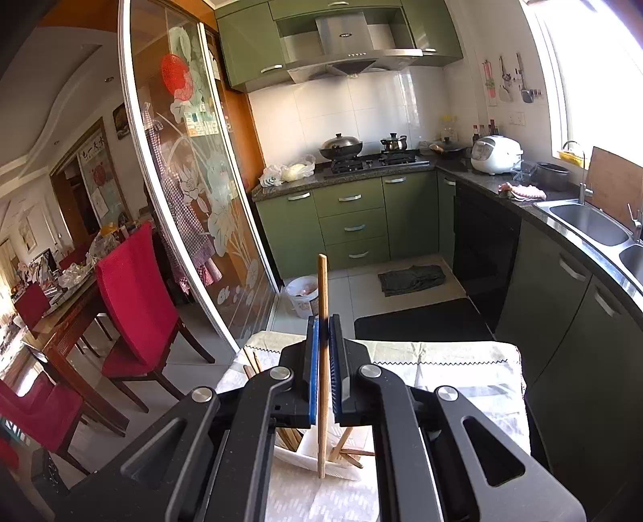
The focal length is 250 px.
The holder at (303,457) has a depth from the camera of 0.193 m.
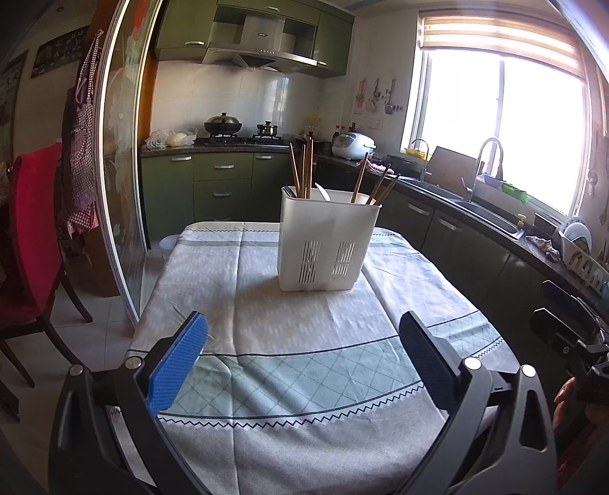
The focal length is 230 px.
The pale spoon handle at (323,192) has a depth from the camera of 0.354 m.
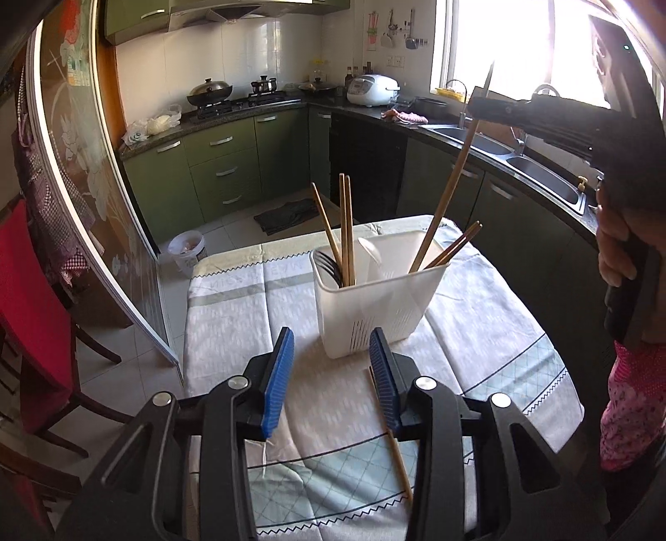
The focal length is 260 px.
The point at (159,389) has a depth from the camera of 0.925 m.
